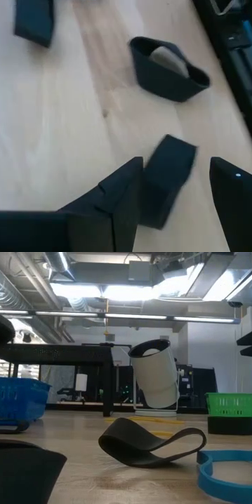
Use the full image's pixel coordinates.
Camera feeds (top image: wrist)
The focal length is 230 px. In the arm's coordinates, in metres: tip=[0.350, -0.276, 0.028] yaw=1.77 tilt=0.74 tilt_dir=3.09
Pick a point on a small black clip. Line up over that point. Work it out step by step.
Small black clip: pixel (165, 179)
Spot straight below the gripper: (167, 173)
Error right in the picture ~ -0.001 m
Error up in the picture ~ -0.003 m
Picture right, in the arm's axes = (cos(yaw), sin(yaw)) = (cos(1.77), sin(1.77)) = (-0.198, 0.980)
Picture up, in the arm's axes = (-sin(yaw), cos(yaw)) = (-0.980, -0.198)
Move = error right * picture right + error up * picture up = -0.001 * (-0.198, 0.980) + (-0.003) * (-0.980, -0.198) = (0.003, 0.000) m
Goal = tip + move = (0.350, -0.276) + (0.003, 0.000) = (0.353, -0.276) m
Length of the move = sqrt(0.003**2 + 0.000**2) = 0.003 m
Already lined up (within 0.02 m)? 0.003 < 0.02, so yes
